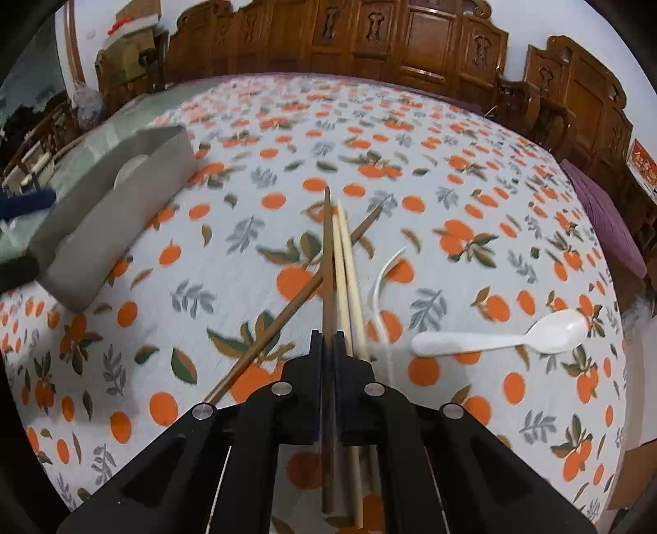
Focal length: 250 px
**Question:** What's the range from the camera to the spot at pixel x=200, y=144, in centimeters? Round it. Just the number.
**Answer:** 27

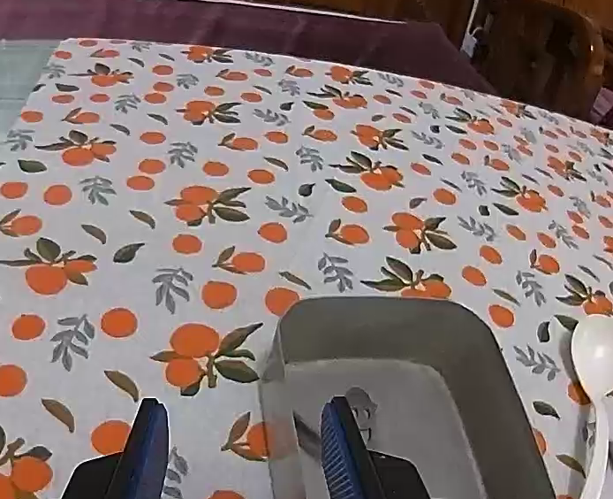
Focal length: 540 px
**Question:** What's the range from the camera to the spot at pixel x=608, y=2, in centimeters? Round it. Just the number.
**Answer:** 127

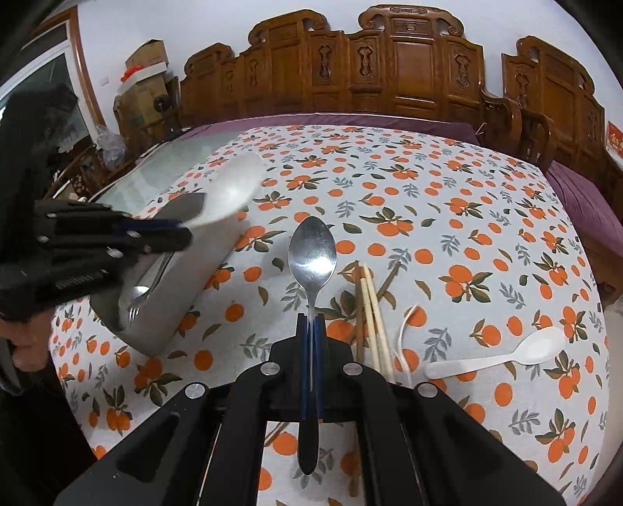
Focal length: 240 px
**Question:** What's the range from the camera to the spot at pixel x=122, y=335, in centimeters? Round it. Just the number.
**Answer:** 16

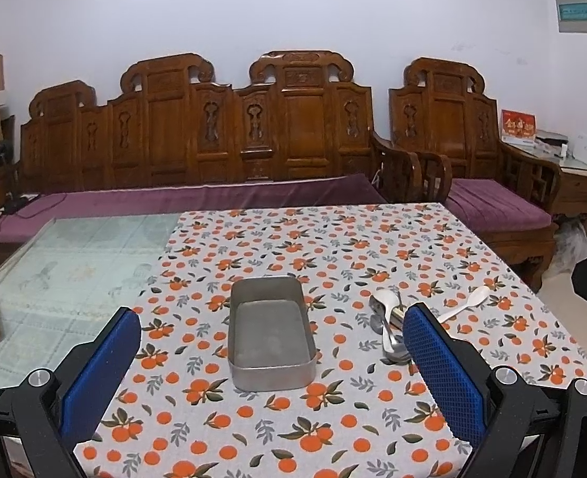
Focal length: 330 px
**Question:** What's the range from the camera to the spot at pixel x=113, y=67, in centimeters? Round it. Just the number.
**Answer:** 140

